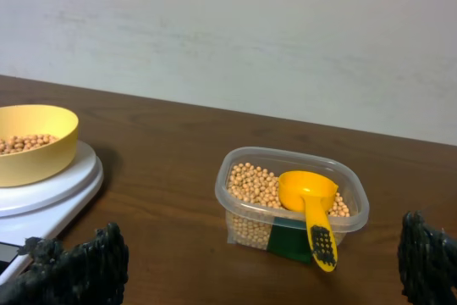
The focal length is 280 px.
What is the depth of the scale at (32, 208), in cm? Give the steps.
Actual span ≈ 7.0 cm
Edges: (7, 187), (56, 235)
Span in the image = √((56 − 7)² + (235 − 187)²) = 69 px
Distance = focal length × actual span ÷ span in the image = 280 × 7.0 ÷ 69 = 28.4 cm
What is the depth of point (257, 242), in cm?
29.2
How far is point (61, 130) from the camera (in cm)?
33.6
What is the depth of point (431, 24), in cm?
52.5
